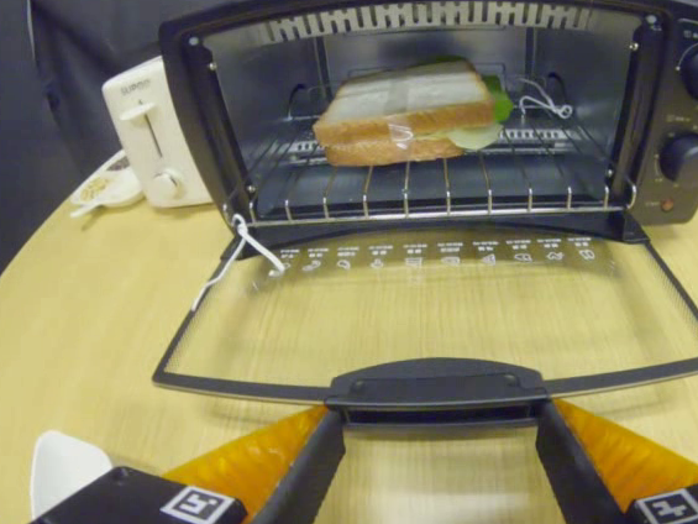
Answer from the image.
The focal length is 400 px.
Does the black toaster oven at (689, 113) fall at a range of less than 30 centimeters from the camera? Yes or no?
yes
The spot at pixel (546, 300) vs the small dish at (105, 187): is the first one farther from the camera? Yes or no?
no
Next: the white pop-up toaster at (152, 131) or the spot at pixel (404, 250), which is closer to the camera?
the spot at pixel (404, 250)
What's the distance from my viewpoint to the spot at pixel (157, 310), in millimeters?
about 249 millimeters
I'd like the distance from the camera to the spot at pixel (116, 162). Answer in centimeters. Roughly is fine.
about 48 centimeters
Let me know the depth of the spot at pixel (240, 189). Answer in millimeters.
about 239 millimeters
